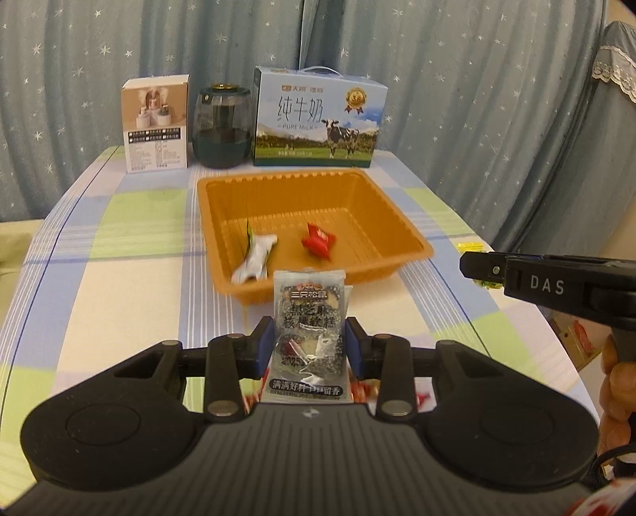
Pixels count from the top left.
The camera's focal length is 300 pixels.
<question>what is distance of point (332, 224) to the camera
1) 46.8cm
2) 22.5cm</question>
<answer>1</answer>
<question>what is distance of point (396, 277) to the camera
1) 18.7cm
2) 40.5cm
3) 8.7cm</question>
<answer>2</answer>
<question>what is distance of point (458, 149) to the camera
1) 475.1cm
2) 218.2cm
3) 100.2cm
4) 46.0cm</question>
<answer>3</answer>
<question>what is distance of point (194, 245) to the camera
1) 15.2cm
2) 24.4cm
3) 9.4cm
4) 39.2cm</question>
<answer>4</answer>
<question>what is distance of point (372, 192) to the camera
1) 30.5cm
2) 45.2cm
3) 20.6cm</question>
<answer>2</answer>
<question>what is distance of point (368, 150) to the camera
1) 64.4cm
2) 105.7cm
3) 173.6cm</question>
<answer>1</answer>
